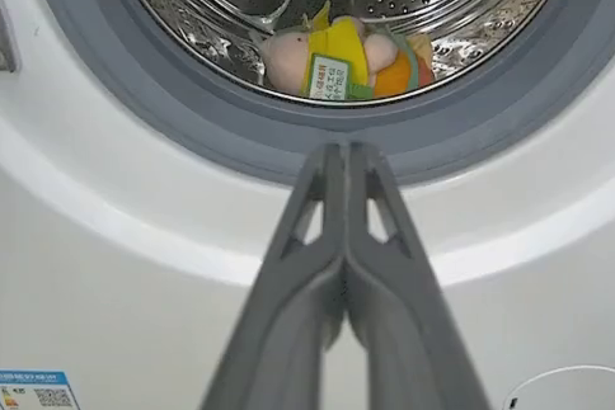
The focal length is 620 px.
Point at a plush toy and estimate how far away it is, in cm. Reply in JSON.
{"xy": [333, 60], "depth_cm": 53.9}
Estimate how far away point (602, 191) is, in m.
0.41
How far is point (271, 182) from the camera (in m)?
0.41
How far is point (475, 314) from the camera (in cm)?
45.7
